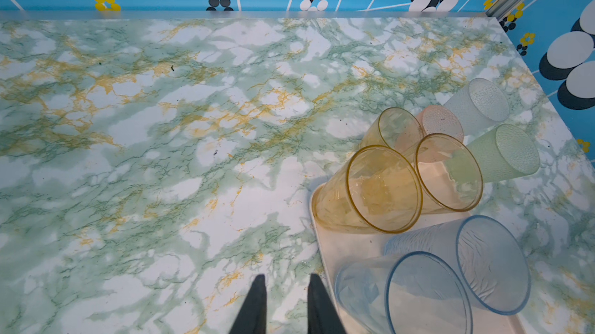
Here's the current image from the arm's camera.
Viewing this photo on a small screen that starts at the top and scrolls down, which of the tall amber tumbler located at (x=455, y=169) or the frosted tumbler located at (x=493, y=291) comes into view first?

the tall amber tumbler

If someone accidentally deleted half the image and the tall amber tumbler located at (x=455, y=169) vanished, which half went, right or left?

right

